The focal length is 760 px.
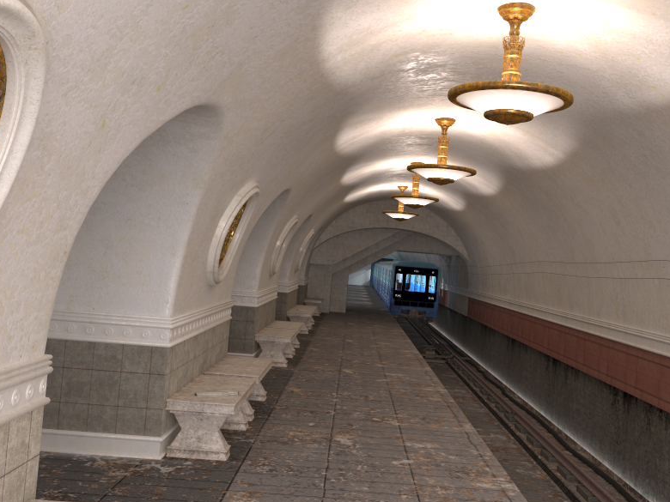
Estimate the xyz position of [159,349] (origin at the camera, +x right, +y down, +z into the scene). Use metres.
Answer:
(-1.53, 0.86, 6.78)

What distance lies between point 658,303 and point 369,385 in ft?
14.2

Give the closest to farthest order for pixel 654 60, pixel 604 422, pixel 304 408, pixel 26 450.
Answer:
pixel 26 450, pixel 654 60, pixel 304 408, pixel 604 422

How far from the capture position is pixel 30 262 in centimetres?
365

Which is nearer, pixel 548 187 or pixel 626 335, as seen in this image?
pixel 626 335

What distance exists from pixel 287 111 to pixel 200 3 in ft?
11.0

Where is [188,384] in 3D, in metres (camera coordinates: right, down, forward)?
(-1.44, 1.32, 7.66)

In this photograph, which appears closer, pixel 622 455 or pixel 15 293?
pixel 15 293

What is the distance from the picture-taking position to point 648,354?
394 inches

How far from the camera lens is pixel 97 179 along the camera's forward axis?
411cm

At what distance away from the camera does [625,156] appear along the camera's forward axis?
28.5 ft

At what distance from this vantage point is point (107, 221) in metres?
6.70

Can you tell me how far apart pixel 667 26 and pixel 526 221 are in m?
9.81

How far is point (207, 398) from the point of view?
23.0 ft

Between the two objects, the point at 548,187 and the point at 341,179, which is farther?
the point at 341,179

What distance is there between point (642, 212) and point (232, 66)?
6.36 m

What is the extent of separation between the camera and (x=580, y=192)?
11070 mm

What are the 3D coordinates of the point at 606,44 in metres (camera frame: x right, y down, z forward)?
(2.34, -1.79, 6.43)

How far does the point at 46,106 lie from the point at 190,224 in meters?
3.53

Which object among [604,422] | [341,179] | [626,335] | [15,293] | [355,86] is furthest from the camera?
[341,179]

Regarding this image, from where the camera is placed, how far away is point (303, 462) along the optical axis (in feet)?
22.8

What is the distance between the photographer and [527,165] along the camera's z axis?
12041mm

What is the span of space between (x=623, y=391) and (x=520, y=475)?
197cm
